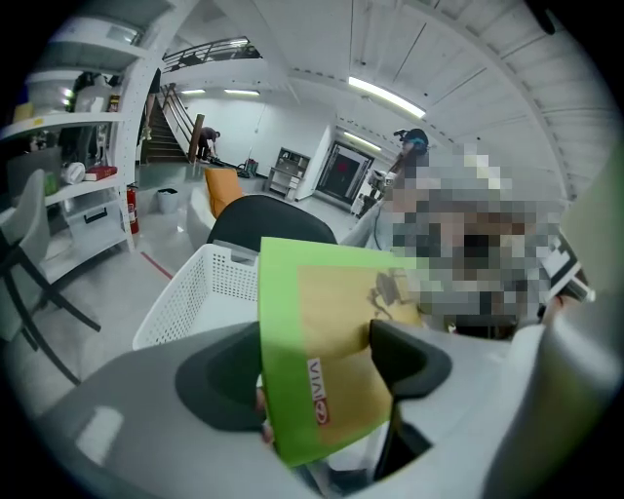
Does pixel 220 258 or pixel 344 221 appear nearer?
pixel 220 258

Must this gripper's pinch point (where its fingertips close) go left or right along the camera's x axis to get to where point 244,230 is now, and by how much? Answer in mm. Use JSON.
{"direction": "left", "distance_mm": 244}

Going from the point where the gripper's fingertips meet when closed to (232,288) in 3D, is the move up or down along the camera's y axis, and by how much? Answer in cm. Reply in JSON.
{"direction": "down", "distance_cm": 8.9}

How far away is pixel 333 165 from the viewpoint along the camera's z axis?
5.725m

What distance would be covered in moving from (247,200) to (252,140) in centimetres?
454.0

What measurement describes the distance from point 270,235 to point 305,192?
4.454 metres

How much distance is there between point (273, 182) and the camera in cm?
384.2

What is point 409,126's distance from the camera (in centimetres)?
237.5

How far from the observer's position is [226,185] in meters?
1.168

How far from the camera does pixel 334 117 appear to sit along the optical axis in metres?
3.389

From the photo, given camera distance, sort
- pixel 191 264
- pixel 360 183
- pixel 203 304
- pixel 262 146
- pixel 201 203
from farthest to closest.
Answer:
pixel 360 183 → pixel 262 146 → pixel 201 203 → pixel 203 304 → pixel 191 264

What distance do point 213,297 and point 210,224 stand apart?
0.760 meters

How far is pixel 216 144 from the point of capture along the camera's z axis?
345.5 centimetres

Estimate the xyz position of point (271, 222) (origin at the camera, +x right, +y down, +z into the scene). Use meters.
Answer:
(-0.144, -0.085, 0.455)

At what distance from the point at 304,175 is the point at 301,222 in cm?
383.8

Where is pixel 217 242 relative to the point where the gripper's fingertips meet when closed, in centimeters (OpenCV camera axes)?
(-34.4, -7.7, 33.6)

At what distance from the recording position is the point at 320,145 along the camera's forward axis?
3546mm

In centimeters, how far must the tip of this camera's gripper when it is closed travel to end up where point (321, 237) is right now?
36.1

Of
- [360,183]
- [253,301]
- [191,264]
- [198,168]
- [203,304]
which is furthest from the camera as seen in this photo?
[360,183]

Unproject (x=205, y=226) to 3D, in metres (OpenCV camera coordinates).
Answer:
(-0.817, -0.166, 0.924)

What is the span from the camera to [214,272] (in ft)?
1.417

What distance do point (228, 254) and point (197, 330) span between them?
260 millimetres

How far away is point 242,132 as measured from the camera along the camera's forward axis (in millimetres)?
3346

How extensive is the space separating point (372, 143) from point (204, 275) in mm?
5103

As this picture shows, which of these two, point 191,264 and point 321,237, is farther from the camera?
point 321,237

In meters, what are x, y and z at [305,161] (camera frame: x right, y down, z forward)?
(-0.295, -2.365, 3.601)

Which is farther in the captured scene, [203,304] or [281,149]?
[281,149]
